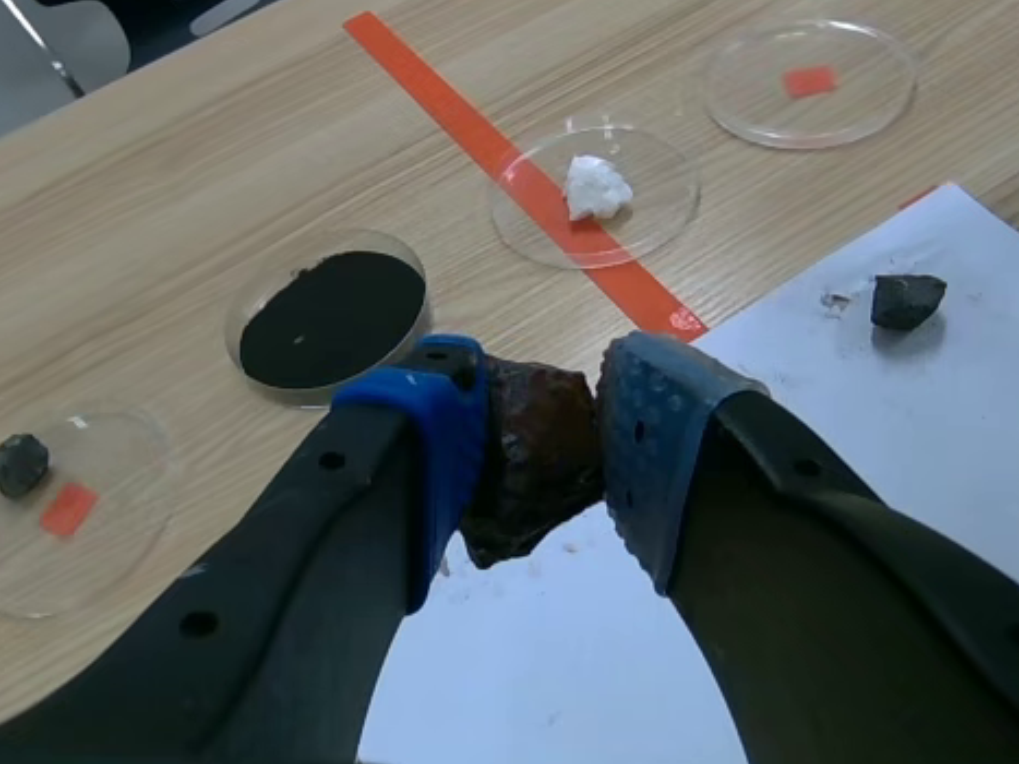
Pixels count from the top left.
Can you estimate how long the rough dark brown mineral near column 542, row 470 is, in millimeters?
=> 33 mm
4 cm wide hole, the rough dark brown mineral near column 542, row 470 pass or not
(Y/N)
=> Y
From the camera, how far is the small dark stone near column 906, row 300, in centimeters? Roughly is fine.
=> 29 cm
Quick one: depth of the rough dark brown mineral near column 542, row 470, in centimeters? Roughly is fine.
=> 14 cm
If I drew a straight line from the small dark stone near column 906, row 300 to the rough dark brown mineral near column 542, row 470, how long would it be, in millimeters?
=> 211 mm
